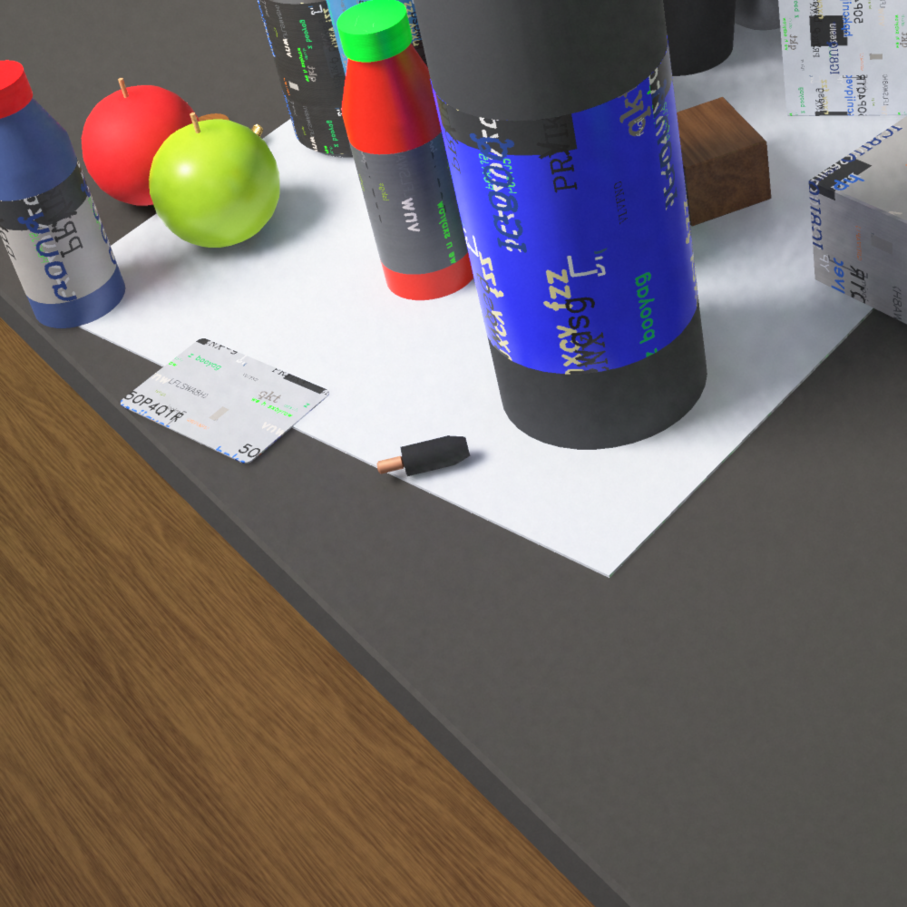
Checking: how far is the block at <721, 160> from my camera right now? Roughly is fine. Tell me briefly.
Answer:
0.80 metres or so.
Checking: how far is the card at <225, 400> from my camera right now? Roughly is fine. Tell me briefly.
Answer:
0.79 metres or so.
Checking: how far is the spot at pixel <572, 394> from my camera right now? Roughly is fine. Tell me briefly.
Answer:
0.70 metres or so.
Checking: how far is the plug at <427, 455> from my camera right now? Roughly is fine. Tell me briefly.
Answer:
0.72 metres or so.
Checking: how far is the bottle at <401, 154> from my camera right now? Roughly is fine. Tell me briefly.
Answer:
0.76 metres or so.
Checking: how far is the spot at pixel <872, 382> from my camera right now? Roughly is fine. Tell me briefly.
Answer:
0.72 metres or so.
